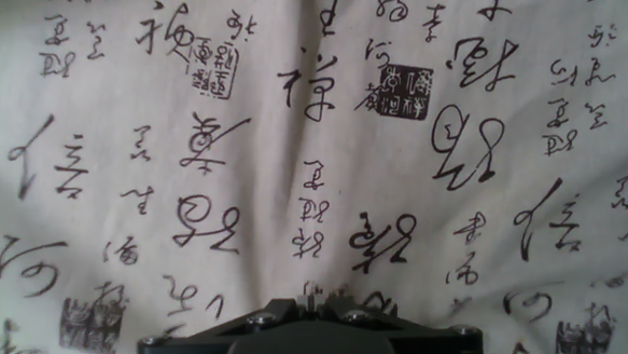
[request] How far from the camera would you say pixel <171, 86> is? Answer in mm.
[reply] about 287 mm
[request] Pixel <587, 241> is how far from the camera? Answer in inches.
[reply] about 11.7 in
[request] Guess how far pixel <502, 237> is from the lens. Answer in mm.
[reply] about 295 mm
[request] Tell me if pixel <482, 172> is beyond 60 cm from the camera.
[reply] no
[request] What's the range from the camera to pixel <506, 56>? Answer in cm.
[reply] about 29.2 cm
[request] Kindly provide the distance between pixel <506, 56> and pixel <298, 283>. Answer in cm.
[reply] about 18.4 cm
